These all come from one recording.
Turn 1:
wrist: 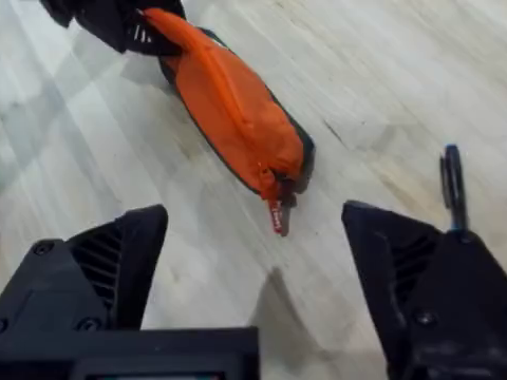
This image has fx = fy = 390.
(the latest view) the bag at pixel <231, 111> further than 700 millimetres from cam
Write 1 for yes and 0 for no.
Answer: 0
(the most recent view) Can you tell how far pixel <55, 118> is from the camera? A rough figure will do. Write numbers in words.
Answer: four hundred ninety-eight millimetres
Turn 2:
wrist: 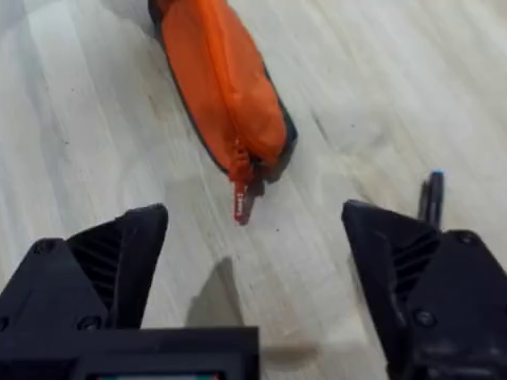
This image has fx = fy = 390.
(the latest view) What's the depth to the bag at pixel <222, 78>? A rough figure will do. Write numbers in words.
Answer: two hundred seventy-five millimetres
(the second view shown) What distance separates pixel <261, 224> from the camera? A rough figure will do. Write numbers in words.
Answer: three hundred thirty millimetres
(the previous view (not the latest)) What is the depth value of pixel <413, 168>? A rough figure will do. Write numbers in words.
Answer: three hundred forty-eight millimetres
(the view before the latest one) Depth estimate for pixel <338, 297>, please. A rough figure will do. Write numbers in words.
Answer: three hundred thirty-five millimetres
